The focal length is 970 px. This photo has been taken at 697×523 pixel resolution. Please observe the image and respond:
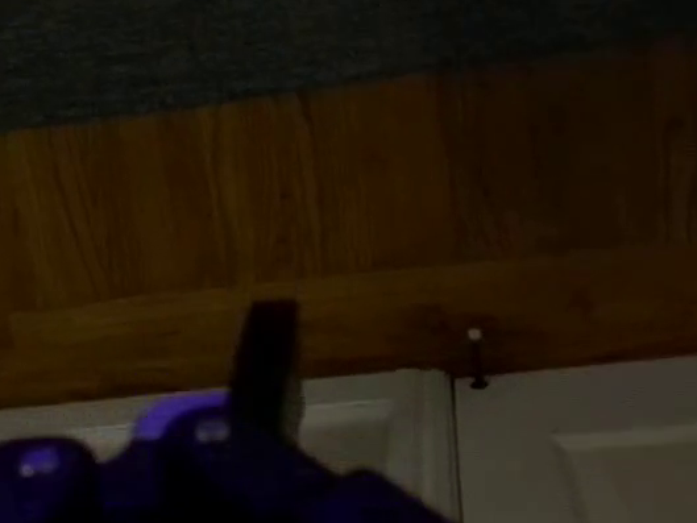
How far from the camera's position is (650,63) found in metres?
1.19

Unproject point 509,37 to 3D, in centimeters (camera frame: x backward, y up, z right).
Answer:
(-118.8, 27.7, 19.9)

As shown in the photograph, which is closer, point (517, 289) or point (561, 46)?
point (561, 46)

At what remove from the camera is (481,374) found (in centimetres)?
125.2

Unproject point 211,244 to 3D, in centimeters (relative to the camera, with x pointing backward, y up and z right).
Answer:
(-128.9, 2.3, -18.1)

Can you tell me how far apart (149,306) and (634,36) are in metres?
0.72

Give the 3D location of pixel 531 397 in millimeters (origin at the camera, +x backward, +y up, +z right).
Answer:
(-1201, -170, 229)

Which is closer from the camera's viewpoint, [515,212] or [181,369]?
[515,212]

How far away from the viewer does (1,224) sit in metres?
1.30

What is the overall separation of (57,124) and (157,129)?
13.0cm

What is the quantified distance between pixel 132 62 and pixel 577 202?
0.59 metres

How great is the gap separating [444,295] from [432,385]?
0.12m

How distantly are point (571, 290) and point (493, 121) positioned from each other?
24.7cm

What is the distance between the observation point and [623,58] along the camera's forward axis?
1.19 meters

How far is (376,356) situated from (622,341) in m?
0.33

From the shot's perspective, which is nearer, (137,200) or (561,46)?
(561,46)

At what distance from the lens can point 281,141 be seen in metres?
1.25

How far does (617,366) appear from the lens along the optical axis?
4.147 ft

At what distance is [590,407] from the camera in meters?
1.14

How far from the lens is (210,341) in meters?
1.32

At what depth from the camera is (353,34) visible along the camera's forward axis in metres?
1.20
